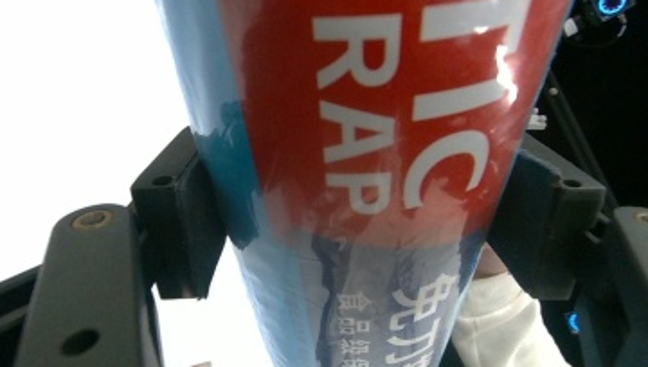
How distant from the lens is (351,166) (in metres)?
0.062

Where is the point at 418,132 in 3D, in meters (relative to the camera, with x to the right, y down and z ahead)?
(0.014, -0.008, 0.058)

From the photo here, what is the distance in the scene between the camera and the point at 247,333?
0.905 feet

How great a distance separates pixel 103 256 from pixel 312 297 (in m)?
0.041

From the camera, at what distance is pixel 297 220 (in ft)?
0.234

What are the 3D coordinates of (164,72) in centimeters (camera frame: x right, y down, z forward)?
(-13.3, -9.3, 32.8)

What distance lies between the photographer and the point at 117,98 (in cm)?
27.2

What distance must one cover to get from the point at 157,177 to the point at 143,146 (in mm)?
217

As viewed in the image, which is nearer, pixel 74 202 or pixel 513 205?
pixel 513 205

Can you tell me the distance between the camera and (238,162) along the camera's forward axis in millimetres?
69

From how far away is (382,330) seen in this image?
9.0cm

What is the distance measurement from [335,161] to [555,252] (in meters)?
0.053

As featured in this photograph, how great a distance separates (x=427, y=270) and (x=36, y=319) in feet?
0.216

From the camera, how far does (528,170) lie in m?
0.083

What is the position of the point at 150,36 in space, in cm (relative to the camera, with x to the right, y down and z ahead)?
(-14.8, -12.5, 33.4)

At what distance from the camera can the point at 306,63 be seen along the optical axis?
5.2 centimetres

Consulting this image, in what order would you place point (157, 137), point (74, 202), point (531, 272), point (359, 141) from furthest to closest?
point (157, 137)
point (74, 202)
point (531, 272)
point (359, 141)

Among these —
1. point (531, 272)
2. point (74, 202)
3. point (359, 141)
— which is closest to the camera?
point (359, 141)

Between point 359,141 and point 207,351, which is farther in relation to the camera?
point 207,351

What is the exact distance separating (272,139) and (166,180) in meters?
0.028

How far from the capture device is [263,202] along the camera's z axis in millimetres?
72

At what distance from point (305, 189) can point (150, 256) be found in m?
0.035

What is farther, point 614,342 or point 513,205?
point 513,205
